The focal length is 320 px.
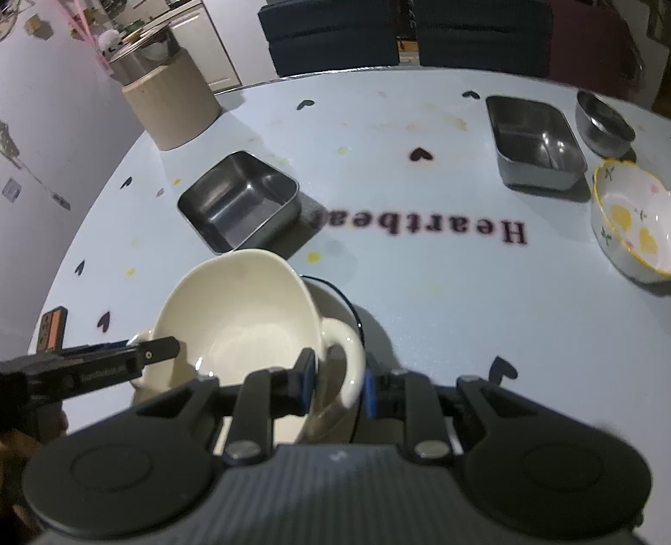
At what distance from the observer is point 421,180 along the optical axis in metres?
0.33

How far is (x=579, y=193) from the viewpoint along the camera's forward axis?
281 mm

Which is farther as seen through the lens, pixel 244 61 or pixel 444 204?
pixel 244 61

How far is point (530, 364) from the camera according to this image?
215mm

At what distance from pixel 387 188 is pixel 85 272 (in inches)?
18.56

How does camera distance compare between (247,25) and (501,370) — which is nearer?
(501,370)

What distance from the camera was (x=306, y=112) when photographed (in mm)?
446

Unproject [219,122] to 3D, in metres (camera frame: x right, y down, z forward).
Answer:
(-0.208, -0.271, 0.499)

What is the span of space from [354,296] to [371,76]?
40.9cm

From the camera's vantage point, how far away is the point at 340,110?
431 mm

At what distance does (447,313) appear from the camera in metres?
0.25

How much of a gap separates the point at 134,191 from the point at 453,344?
0.54m

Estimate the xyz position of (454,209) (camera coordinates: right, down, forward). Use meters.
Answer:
(0.120, -0.065, 0.303)

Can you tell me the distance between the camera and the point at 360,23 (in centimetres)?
65.5

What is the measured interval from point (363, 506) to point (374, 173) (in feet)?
1.14

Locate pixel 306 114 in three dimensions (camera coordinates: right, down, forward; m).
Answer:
(-0.045, -0.243, 0.445)

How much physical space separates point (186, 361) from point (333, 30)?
2.883ft

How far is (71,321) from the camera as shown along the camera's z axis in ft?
1.16

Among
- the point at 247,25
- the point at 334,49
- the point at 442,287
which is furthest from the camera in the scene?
the point at 247,25

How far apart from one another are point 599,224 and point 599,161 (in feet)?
0.52

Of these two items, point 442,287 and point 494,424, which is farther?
point 442,287

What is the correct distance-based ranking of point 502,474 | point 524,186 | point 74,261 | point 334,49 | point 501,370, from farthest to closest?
1. point 334,49
2. point 74,261
3. point 524,186
4. point 501,370
5. point 502,474

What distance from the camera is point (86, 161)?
74.8cm
